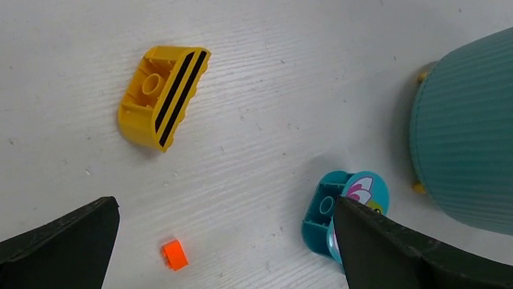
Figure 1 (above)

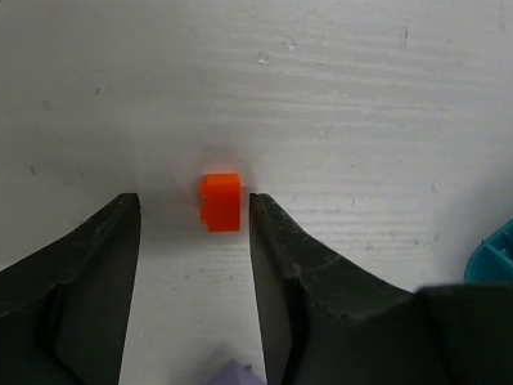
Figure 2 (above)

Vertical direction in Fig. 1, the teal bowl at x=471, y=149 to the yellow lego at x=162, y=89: up.
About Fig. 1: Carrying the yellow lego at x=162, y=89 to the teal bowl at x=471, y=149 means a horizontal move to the right in the frame.
